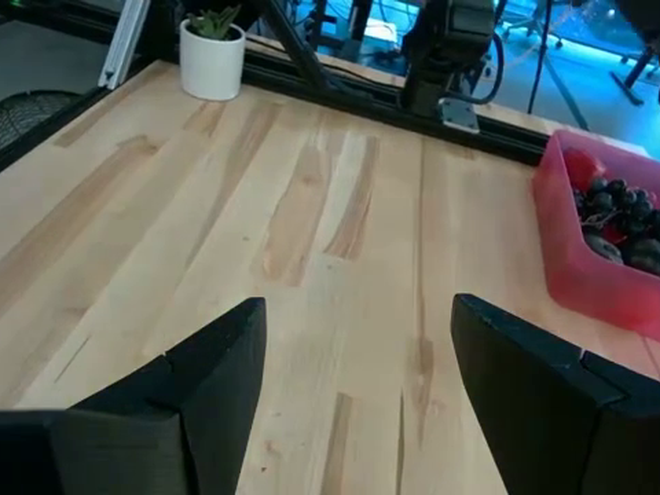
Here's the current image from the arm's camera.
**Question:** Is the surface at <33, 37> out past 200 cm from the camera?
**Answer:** Yes.

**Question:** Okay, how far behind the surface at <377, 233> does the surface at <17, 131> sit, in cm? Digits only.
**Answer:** 49.6

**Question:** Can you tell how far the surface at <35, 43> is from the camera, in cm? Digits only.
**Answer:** 240.8

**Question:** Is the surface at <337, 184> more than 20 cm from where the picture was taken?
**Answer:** Yes.

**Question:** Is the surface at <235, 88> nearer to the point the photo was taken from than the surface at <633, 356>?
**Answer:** No.

